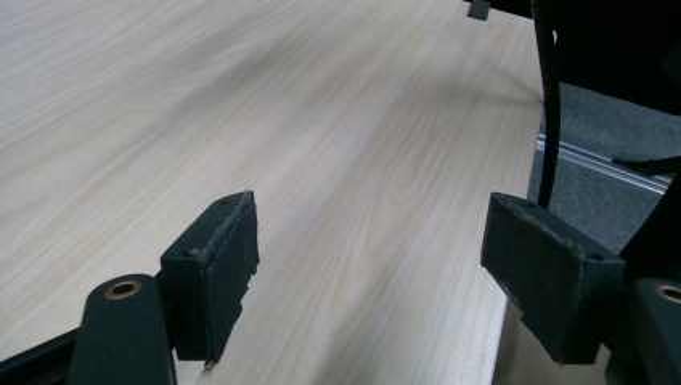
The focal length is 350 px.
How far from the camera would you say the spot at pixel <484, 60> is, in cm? Roughly 31.4 cm
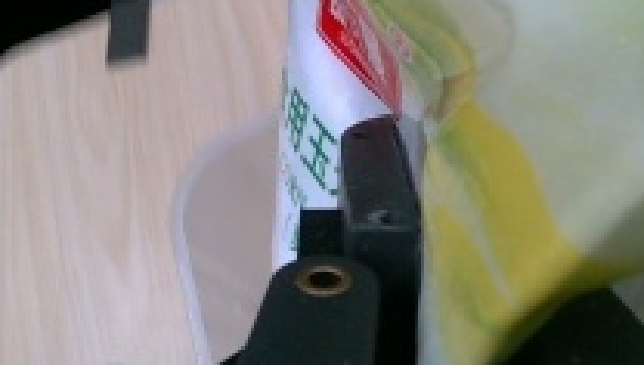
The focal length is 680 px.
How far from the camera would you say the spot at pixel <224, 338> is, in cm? Roughly 18.5 cm
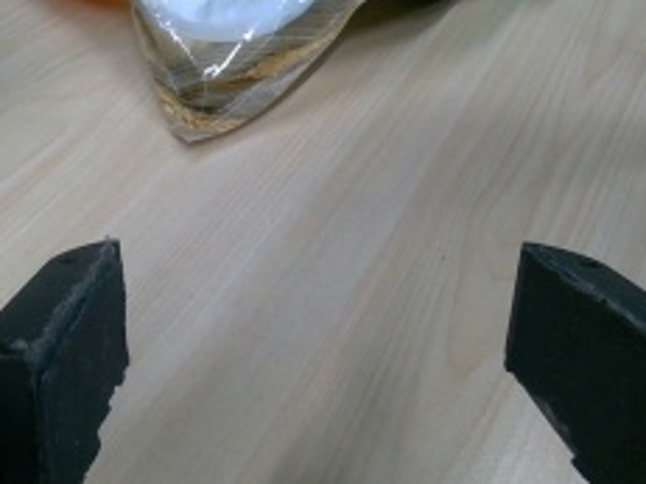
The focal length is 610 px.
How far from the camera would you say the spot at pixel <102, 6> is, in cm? Roughly 27.0 cm
